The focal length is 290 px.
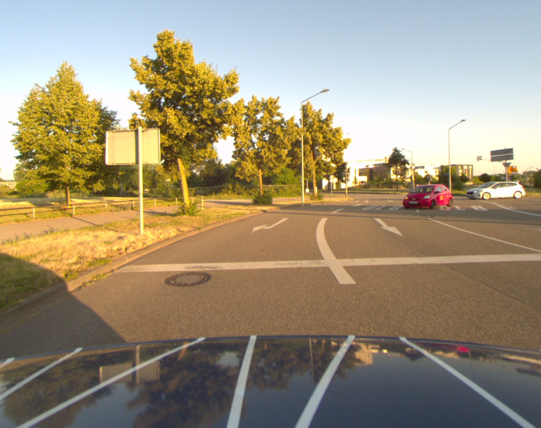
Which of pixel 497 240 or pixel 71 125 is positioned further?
pixel 71 125

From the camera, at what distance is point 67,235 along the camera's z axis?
986 centimetres

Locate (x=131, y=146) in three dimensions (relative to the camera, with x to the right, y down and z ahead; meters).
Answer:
(-4.38, -2.11, 8.73)

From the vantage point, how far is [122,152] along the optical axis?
879 centimetres

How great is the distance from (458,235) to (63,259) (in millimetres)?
10420

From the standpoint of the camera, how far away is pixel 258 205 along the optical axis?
2321cm

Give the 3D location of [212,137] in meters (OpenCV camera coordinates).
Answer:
(-3.19, -4.16, 15.39)

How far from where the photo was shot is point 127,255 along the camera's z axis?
22.7 feet

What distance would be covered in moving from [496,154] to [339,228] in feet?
100.0

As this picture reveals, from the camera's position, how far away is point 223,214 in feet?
56.8

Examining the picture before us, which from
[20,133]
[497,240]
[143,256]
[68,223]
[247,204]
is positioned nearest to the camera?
[143,256]

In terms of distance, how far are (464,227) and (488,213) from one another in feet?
18.6

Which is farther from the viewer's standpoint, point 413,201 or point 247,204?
point 247,204

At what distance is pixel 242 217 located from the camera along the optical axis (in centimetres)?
1550

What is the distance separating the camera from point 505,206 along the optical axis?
61.2ft

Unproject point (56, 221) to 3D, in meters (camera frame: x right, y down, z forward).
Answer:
(-10.62, 0.39, 13.85)

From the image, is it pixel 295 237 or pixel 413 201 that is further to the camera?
pixel 413 201

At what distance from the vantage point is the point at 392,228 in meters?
10.6

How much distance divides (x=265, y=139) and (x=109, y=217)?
1409cm

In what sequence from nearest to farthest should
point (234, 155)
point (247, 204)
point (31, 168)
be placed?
point (31, 168), point (234, 155), point (247, 204)

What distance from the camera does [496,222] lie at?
11.4 m

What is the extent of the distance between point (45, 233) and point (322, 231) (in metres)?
10.4

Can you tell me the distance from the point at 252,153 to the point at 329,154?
14.1 metres
